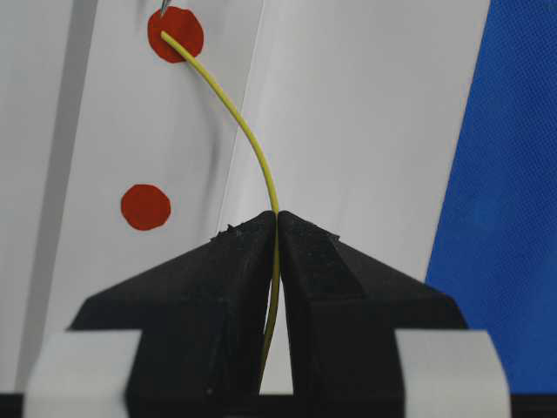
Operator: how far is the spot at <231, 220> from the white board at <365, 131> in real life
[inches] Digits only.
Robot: 2.5
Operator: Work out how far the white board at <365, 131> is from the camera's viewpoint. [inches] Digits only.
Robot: 8.6
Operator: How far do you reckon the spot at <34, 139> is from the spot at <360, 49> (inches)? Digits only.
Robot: 5.1
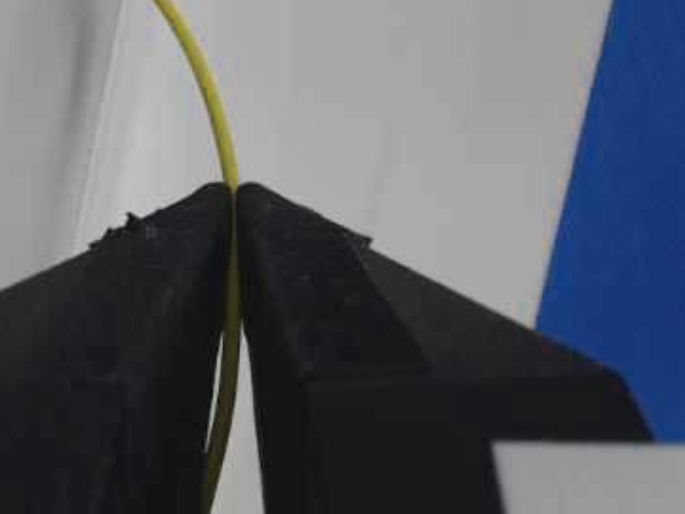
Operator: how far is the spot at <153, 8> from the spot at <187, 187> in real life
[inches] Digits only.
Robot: 1.3
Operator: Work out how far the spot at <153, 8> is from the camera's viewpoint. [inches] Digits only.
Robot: 8.4
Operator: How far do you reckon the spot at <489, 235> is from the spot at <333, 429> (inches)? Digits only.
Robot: 6.5
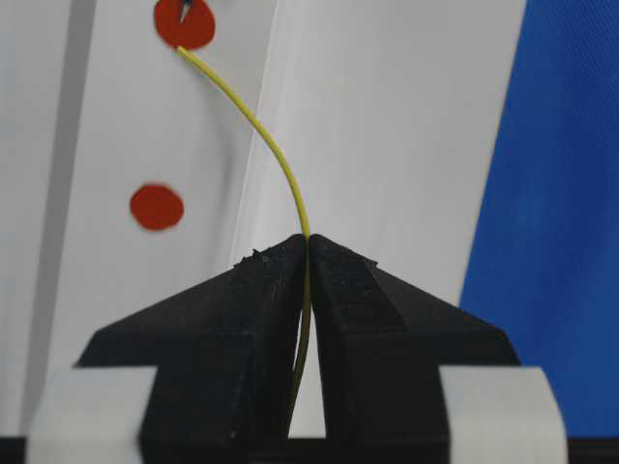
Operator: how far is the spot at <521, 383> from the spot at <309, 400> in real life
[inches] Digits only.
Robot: 7.0
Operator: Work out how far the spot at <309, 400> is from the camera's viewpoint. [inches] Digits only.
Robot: 9.3
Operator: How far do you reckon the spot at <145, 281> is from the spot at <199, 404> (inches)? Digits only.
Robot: 5.7
